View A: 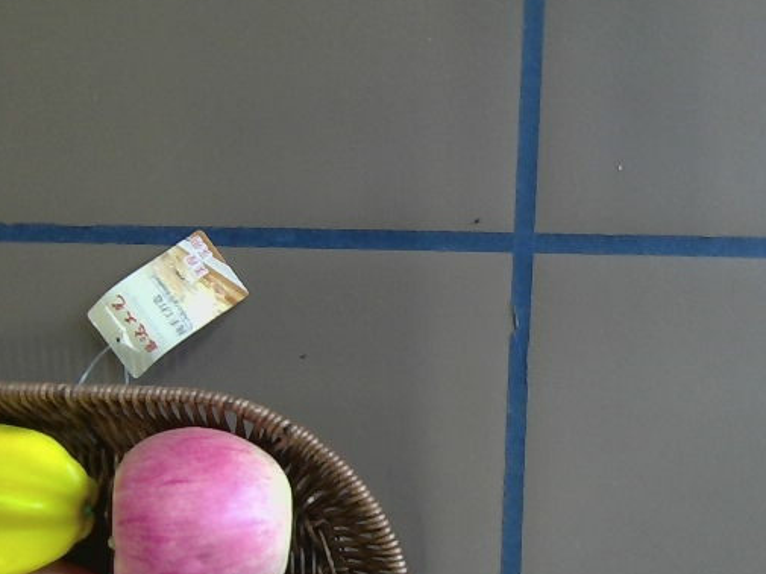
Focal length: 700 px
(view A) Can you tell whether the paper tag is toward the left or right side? left
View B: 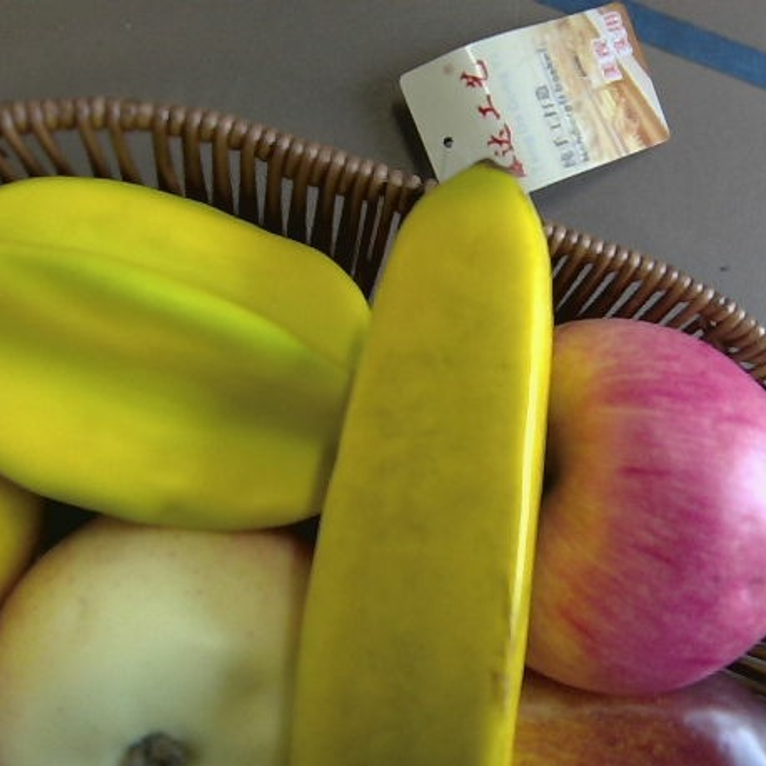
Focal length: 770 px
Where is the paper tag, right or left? right
